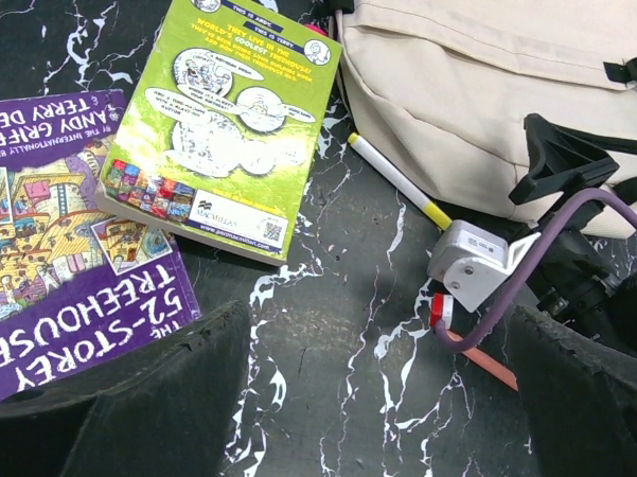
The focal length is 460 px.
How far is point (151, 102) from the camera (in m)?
0.312
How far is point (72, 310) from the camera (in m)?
0.289
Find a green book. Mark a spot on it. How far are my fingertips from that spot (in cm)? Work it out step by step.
Where the fingertips would meet: pixel (377, 313), depth: about 14.9 cm
Green book: pixel (204, 175), depth: about 32.1 cm
Forward = object depth - fingertip depth = 32.1 - 14.9 = 17.2 cm
Right of the fingertips: about -12.5 cm
Down from the fingertips: about -7.6 cm
Straight-line distance = sqrt(forward^2 + right^2 + down^2) = sqrt(17.2^2 + (-12.5)^2 + (-7.6)^2) = 22.6 cm
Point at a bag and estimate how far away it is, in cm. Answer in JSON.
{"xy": [457, 66], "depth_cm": 43.5}
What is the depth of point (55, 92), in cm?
34.0
